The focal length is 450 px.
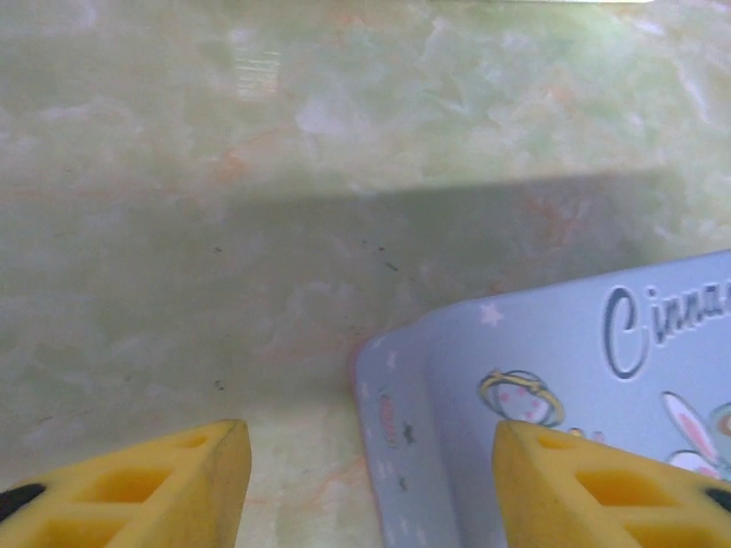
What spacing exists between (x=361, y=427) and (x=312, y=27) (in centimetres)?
16.9

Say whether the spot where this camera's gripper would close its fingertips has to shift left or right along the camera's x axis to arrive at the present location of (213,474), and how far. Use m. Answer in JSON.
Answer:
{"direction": "left", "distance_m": 0.027}

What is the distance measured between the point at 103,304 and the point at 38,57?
94 millimetres

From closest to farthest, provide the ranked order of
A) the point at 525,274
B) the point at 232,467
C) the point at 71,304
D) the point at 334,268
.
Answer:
1. the point at 232,467
2. the point at 71,304
3. the point at 334,268
4. the point at 525,274

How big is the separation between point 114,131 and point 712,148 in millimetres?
308

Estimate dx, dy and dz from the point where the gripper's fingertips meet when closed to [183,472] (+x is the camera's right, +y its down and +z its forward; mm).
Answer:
(-29, 1, -26)

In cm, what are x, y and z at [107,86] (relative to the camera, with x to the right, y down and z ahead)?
(-9.6, -7.0, 16.5)

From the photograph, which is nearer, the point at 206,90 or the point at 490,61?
the point at 206,90

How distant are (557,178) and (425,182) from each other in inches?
2.83

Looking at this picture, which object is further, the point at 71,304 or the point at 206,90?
the point at 206,90

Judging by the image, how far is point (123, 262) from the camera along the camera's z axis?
0.15m

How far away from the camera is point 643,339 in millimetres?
116

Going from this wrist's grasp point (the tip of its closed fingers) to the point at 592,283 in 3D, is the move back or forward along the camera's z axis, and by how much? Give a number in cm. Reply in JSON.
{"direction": "forward", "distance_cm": 2.1}

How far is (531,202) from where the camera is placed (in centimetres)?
21.1

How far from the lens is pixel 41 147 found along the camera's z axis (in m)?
0.15

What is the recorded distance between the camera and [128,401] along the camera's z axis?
0.15 metres

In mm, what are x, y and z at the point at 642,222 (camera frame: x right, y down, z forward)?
(143, -27, 229)

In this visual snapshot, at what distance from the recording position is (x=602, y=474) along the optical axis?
0.233 feet

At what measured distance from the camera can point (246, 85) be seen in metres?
0.18

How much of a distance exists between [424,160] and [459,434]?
13.3cm

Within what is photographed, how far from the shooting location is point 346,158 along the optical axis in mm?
188

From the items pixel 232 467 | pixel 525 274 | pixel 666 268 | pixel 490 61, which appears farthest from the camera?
pixel 490 61

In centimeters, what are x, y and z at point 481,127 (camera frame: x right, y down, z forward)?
(5.5, -6.9, 21.2)

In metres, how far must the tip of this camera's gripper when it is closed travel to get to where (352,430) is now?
0.07

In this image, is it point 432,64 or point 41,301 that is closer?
point 41,301

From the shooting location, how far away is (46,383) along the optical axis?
5.51 inches

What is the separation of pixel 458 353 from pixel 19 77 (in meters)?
0.18
